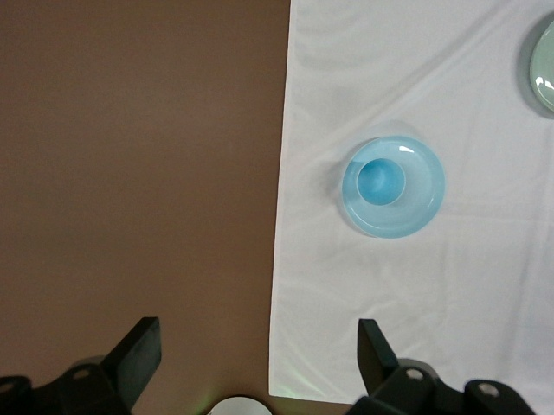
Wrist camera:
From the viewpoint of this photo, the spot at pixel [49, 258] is 25.3 in away.
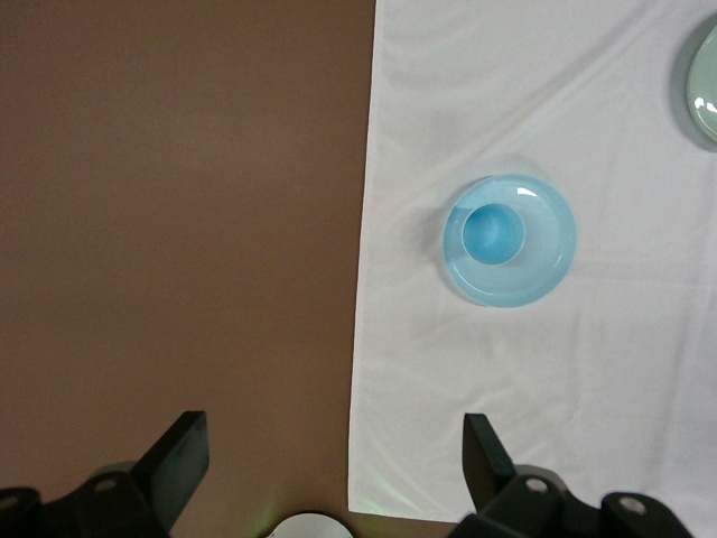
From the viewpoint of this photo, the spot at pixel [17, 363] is 25.7 in away.
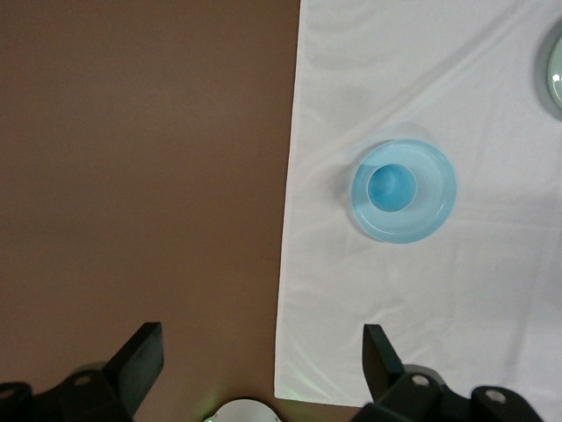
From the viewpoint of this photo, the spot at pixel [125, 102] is 22.8 in away.
